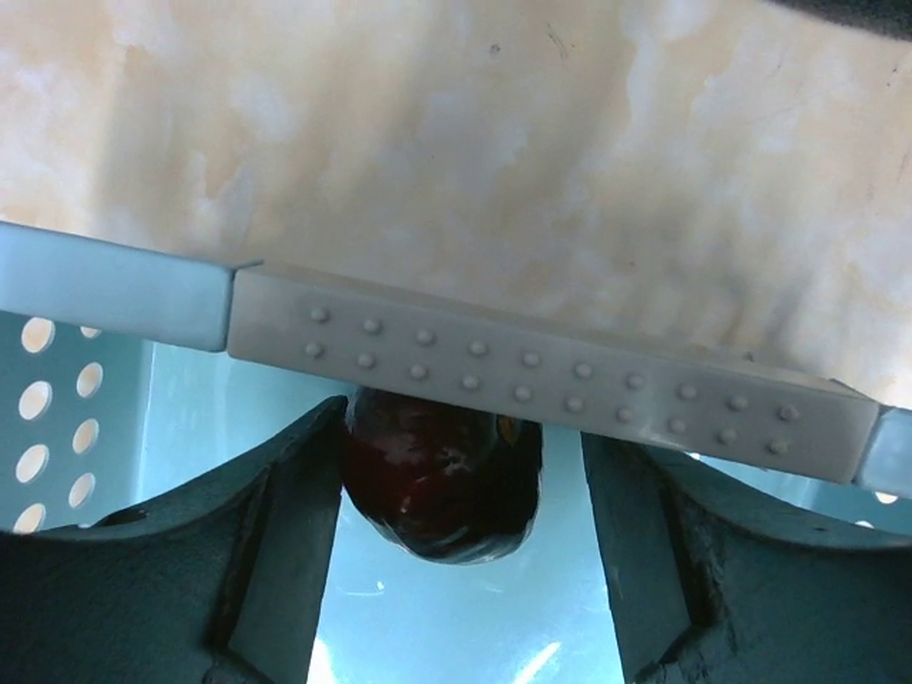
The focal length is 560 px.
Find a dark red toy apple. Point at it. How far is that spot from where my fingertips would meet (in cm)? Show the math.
Where the fingertips would meet: at (466, 414), depth ≈ 14.9 cm
Dark red toy apple: at (442, 476), depth ≈ 11.2 cm
Forward = object depth − fingertip depth = 11.2 − 14.9 = -3.7 cm
Right of the fingertips ≈ -0.5 cm
Down from the fingertips ≈ 0.8 cm
Straight-line distance = √(forward² + right² + down²) = √((-3.7)² + (-0.5)² + 0.8²) = 3.8 cm
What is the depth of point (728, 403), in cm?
6.7
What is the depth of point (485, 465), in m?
0.114
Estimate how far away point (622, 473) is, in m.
0.110
